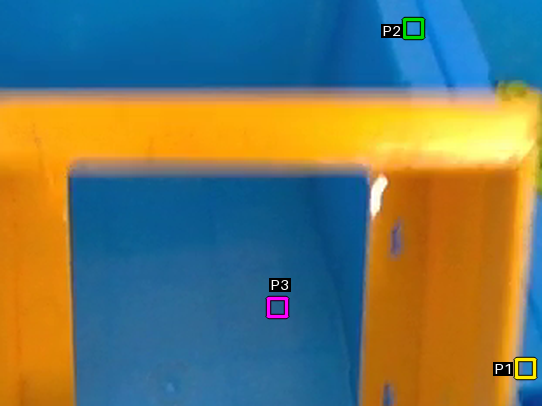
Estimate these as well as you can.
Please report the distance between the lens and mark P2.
18.1cm.
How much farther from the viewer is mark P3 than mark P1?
11.9cm.
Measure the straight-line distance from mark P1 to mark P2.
9.1cm.
